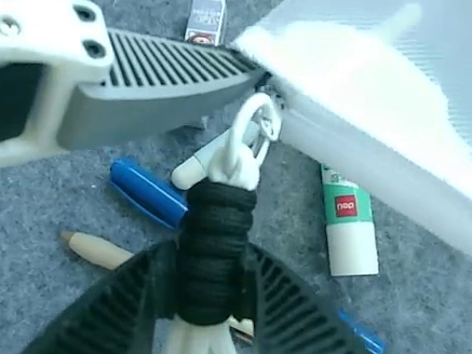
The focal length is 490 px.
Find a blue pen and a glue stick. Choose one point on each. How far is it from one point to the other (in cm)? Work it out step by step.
Blue pen: at (148, 192), depth: about 21.3 cm
Glue stick: at (348, 222), depth: about 20.0 cm
Gap across the image: about 8.5 cm
Depth gap = 21.3 - 20.0 = 1.3 cm
Distance = sqrt(gap across the image^2 + depth gap^2) = sqrt(8.5^2 + 1.3^2) = 8.6 cm
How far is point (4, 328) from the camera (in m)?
0.210
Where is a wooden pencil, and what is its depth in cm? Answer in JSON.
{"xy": [102, 250], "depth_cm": 20.9}
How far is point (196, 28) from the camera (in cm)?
22.3
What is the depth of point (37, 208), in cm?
22.2
